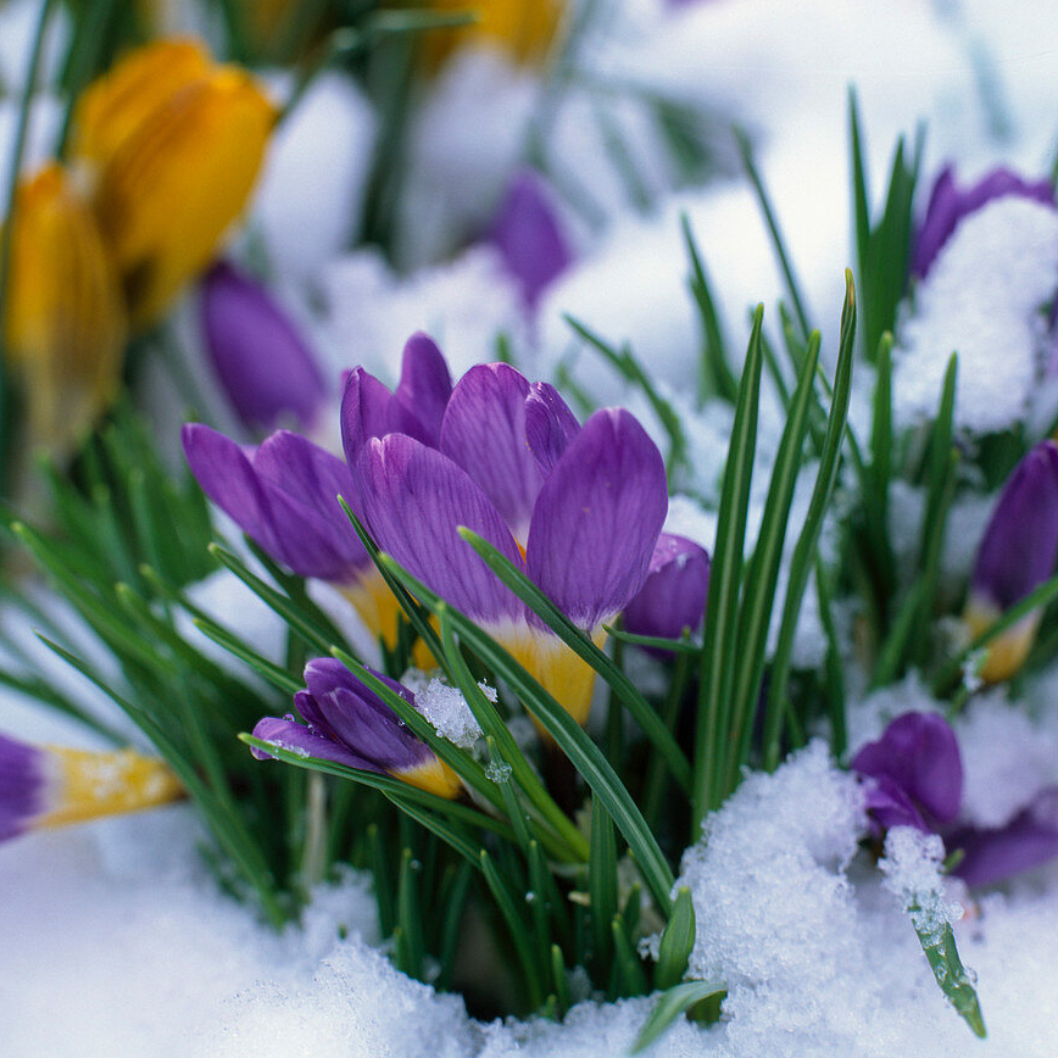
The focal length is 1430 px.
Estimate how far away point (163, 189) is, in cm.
26.4
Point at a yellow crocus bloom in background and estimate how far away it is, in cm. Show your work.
Position in the image: (61, 312)
Edges: (51, 165), (70, 446)
Apparent size = sqrt((70 - 51)^2 + (446 - 165)^2) = 282 px
Actual size ≈ 5.3 cm
Depth = focal length * actual size / apparent size = 1430 * 5.3 / 282 = 26.9 cm
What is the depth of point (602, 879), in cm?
18.3
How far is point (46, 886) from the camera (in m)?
0.218
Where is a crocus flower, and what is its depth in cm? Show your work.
Position in the image: (513, 510)
Edges: (347, 389), (634, 592)
Apparent size = sqrt((634 - 347)^2 + (592 - 389)^2) = 352 px
Actual size ≈ 4.0 cm
Depth = focal length * actual size / apparent size = 1430 * 4.0 / 352 = 16.2 cm
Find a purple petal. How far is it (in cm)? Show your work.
Position in the image: (600, 519)
Edges: (575, 621), (623, 412)
Apparent size = sqrt((623 - 575)^2 + (621 - 412)^2) = 214 px
Actual size ≈ 2.4 cm
Depth = focal length * actual size / apparent size = 1430 * 2.4 / 214 = 16.0 cm
